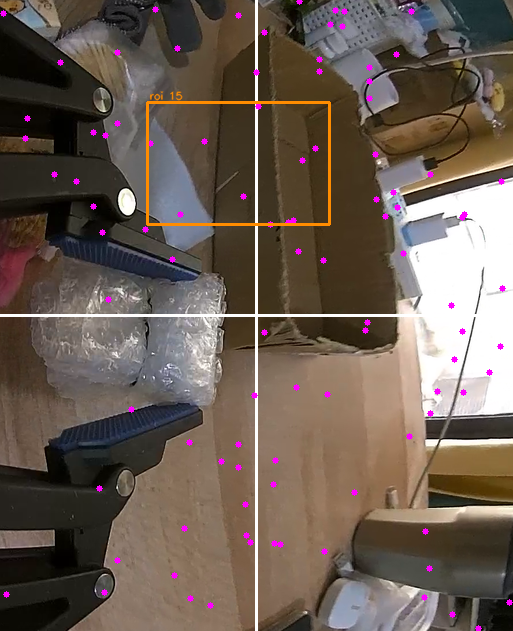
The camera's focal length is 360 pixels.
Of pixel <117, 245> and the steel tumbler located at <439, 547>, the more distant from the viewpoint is the steel tumbler located at <439, 547>.
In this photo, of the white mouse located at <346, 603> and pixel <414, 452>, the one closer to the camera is the white mouse located at <346, 603>.
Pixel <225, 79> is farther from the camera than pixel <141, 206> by 6.7 cm.
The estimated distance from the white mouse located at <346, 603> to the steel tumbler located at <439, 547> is 9.4 cm.
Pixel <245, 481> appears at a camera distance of 21.3 cm.
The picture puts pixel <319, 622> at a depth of 21.7 cm.
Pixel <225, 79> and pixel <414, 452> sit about 46.1 cm from each other.
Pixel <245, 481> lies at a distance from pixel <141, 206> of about 18.0 cm.
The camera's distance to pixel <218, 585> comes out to 17.8 cm.
